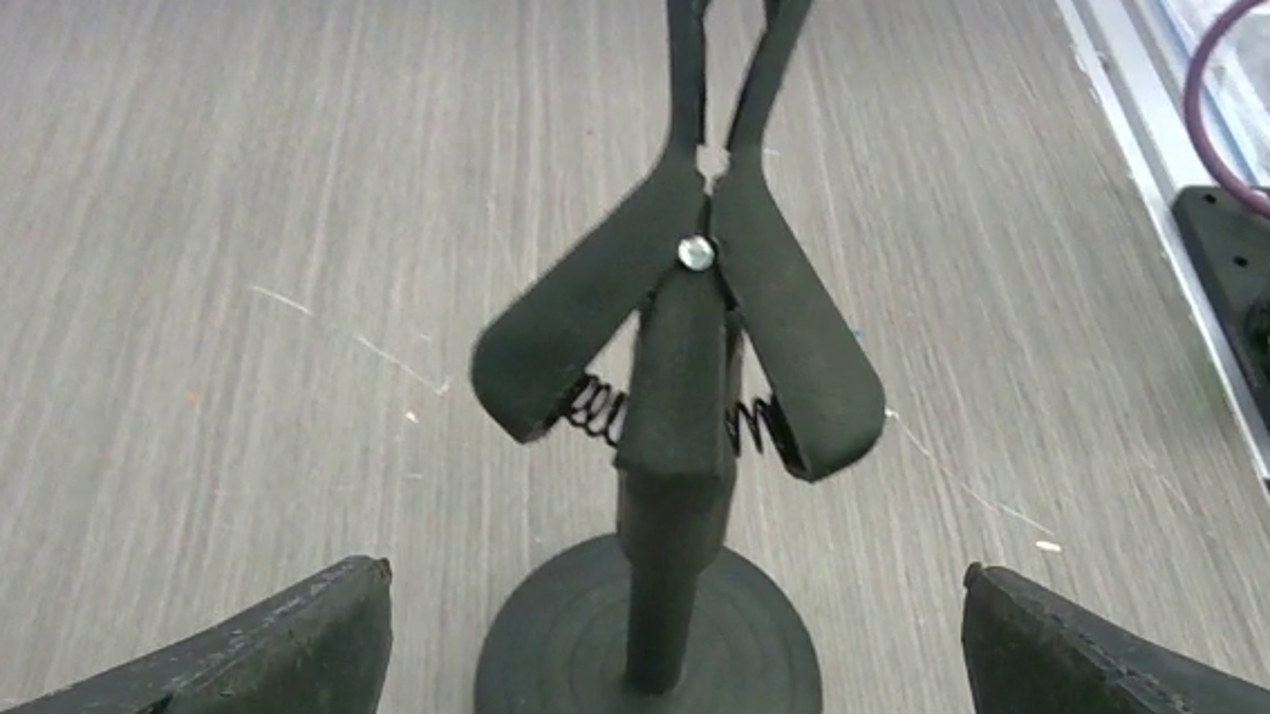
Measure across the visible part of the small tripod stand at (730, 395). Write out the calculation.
True size ~ 4.9 cm
Opposite edges: (480, 399), (881, 394)
Apparent size = sqrt((881 - 480)**2 + (399 - 394)**2) = 401 px
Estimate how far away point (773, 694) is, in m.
0.300
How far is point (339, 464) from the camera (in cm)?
34.7
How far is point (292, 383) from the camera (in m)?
0.364
